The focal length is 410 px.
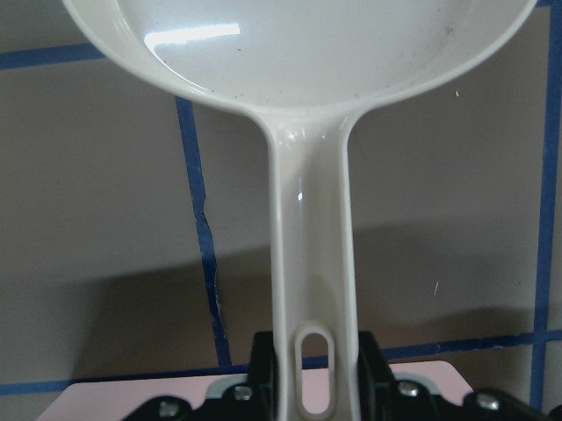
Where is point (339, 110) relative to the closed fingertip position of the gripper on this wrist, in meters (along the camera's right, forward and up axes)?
(0.011, 0.004, 0.098)

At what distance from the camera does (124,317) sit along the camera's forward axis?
11.63 inches

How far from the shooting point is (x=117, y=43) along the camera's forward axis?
0.179 m

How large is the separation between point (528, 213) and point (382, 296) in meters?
0.112

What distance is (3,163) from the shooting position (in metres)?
0.269

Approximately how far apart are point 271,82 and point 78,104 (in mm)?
135

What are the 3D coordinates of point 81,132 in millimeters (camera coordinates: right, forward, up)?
(-130, 263, 51)

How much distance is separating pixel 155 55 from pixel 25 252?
17.7 cm

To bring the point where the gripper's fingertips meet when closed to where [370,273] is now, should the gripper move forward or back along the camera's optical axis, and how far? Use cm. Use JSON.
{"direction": "forward", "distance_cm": 12.4}

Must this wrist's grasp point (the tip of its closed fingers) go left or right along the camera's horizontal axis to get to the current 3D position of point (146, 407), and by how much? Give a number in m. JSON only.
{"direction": "left", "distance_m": 0.046}

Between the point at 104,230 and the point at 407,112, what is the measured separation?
8.45 inches

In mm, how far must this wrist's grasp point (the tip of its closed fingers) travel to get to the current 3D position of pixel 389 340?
158

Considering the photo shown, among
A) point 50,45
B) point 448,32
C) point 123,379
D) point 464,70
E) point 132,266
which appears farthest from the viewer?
point 123,379

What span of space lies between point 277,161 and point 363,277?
0.516 ft

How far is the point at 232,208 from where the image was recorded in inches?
10.78

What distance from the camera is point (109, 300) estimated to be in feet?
0.957

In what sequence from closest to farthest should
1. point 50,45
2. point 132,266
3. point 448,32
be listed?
point 448,32 < point 50,45 < point 132,266

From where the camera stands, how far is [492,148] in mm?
263

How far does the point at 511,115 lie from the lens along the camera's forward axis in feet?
0.845

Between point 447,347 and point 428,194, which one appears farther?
point 447,347

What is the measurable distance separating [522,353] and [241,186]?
0.241 m

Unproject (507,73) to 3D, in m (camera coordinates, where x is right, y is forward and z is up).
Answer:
(0.139, 0.251, 0.085)

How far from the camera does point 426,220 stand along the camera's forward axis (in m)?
0.274

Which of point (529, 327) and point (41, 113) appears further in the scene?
point (529, 327)

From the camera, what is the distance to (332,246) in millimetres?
154

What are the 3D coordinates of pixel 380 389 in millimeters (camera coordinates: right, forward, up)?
(27, 112, -49)
